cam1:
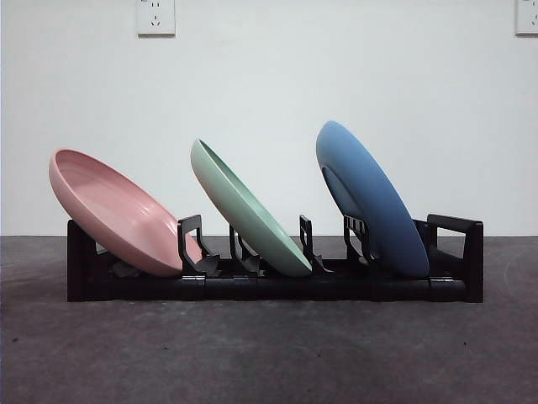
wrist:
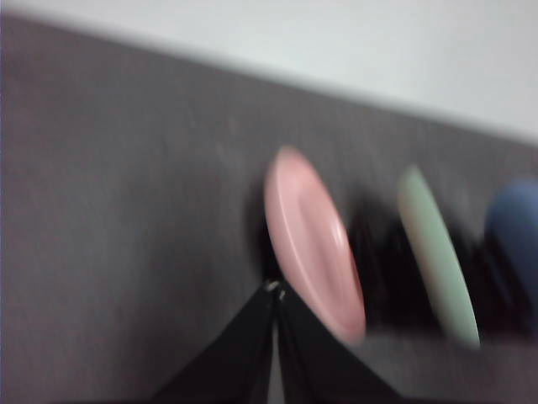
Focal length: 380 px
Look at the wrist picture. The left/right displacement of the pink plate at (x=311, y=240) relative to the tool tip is 0.038 m right.
